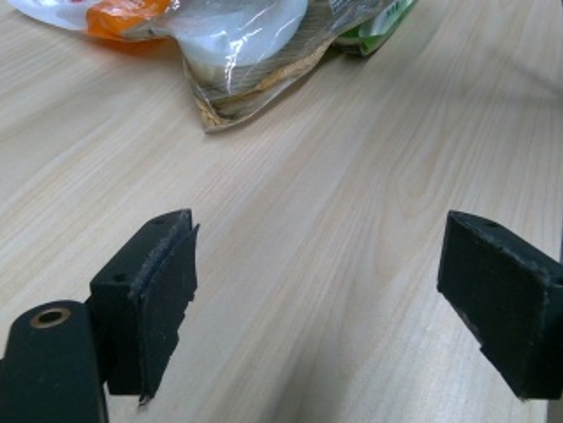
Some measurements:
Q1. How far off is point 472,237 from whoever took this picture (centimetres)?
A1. Around 8.9 centimeters

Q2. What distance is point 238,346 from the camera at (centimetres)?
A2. Around 13.9 centimeters

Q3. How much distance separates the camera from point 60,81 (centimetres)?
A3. Around 21.9 centimeters

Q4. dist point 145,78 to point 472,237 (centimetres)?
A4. Around 20.4 centimeters

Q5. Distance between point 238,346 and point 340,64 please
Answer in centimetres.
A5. Around 19.1 centimeters

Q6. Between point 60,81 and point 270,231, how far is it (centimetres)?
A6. Around 15.6 centimeters

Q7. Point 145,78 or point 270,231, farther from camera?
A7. Point 145,78

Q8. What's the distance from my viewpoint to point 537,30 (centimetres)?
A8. Around 30.1 centimeters

